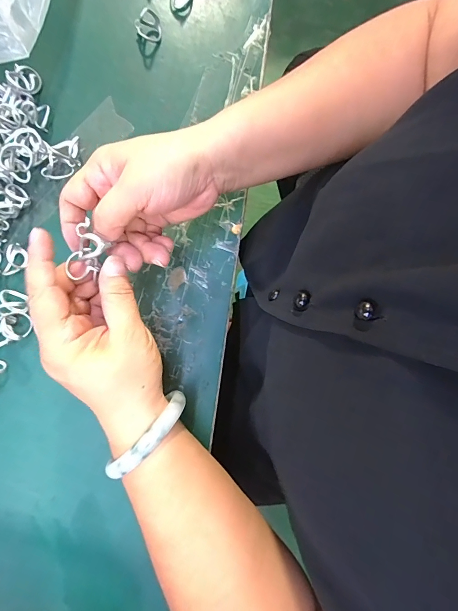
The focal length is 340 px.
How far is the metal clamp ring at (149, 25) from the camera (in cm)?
32.9
